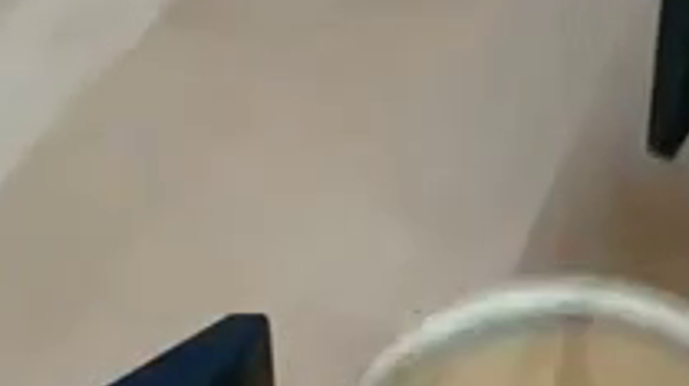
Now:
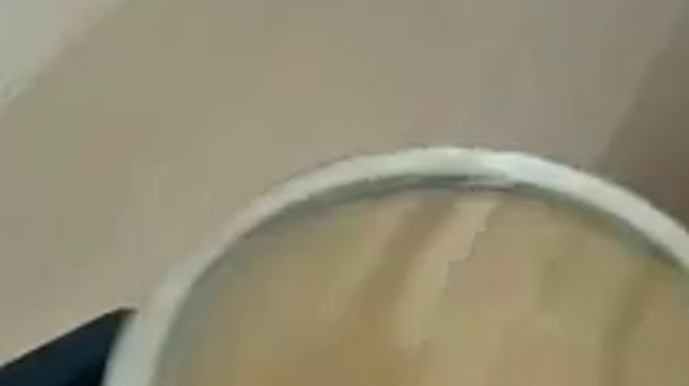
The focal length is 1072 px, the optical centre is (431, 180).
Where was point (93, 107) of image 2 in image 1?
[88, 171]
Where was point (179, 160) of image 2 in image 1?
[167, 215]
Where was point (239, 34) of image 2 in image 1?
[216, 95]
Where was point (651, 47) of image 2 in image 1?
[591, 86]
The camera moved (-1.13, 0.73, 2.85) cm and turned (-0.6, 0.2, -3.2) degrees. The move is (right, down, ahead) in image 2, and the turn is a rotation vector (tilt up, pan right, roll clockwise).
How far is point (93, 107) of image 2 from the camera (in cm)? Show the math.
Match in image 1: (88, 171)
Lens distortion: small
With the camera's turn undone = (88, 171) rotated by (0.6, -0.2, 3.2) degrees = (85, 140)
Shift in y = 140 - 107 = 33 px
Pixels from centre = 140 - 180 = -40 px
Depth = (focal length * move down - pixels from centre * move ahead) / shift = (1072 * 0.73 - (-40) * 2.85) / 33 = (782.56 - (-114)) / 33 = 896.56 / 33 = 27.2 cm
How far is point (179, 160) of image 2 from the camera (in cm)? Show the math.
Match in image 1: (167, 215)
Lens distortion: small
With the camera's turn undone = (167, 215) rotated by (0.6, -0.2, 3.2) degrees = (162, 189)
Shift in y = 189 - 160 = 29 px
Pixels from centre = 189 - 180 = 9 px
Depth = (focal length * move down - pixels from centre * move ahead) / shift = (1072 * 0.73 - 9 * 2.85) / 29 = (782.56 - 25.65) / 29 = 756.91 / 29 = 26.1 cm
